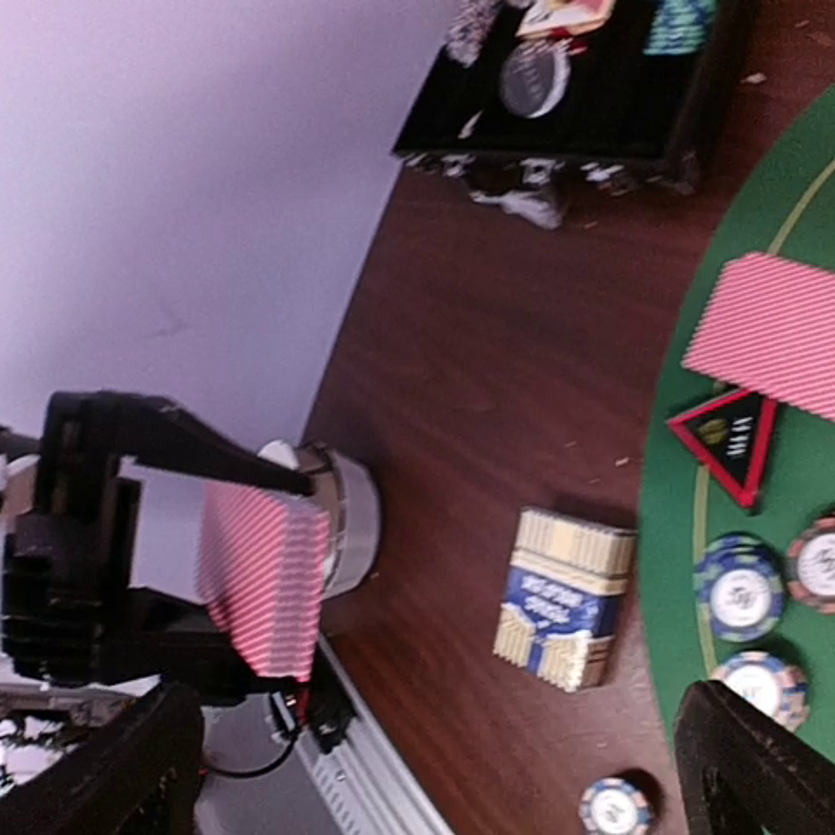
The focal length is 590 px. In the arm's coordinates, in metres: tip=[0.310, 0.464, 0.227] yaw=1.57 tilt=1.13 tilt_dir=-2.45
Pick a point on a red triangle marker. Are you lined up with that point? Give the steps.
Red triangle marker: pixel (728, 430)
Spot straight below the gripper: (819, 631)
Gap right in the image ≈ -0.028 m
Gap up in the image ≈ 0.097 m
Image right, in the arm's axes = (cos(yaw), sin(yaw)) = (cos(1.57), sin(1.57)) = (0.001, 1.000)
Image up, in the arm's axes = (-sin(yaw), cos(yaw)) = (-1.000, 0.001)
Move = gap right * image right + gap up * image up = -0.028 * (0.001, 1.000) + 0.097 * (-1.000, 0.001) = (-0.097, -0.028) m
Goal = tip + move = (0.310, 0.464) + (-0.097, -0.028) = (0.213, 0.436) m
Length of the move = sqrt((-0.097)^2 + (-0.028)^2) = 0.101 m
Lined up (within 0.02 m)? 0.101 >= 0.02, so no
